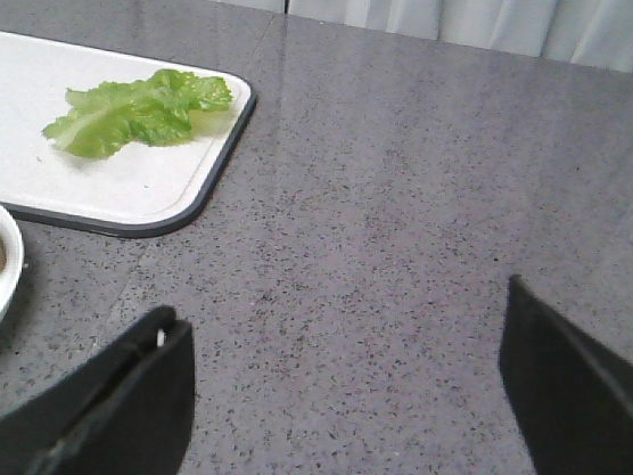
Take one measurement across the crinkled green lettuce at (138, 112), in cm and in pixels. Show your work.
Actual size ≈ 14.8 cm
Edges: (42, 131), (231, 95)
Size in pixels = √((231 - 42)² + (131 - 95)²) = 192 px
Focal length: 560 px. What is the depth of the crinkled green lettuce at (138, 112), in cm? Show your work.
Depth = focal length × actual size / size in pixels = 560 × 14.8 / 192 = 43.2 cm
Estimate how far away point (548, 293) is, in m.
0.38
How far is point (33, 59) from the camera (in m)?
0.53
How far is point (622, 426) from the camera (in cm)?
7.1
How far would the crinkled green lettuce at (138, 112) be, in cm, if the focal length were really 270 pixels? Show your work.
Depth = focal length × actual size / size in pixels = 270 × 14.8 / 192 = 20.8 cm
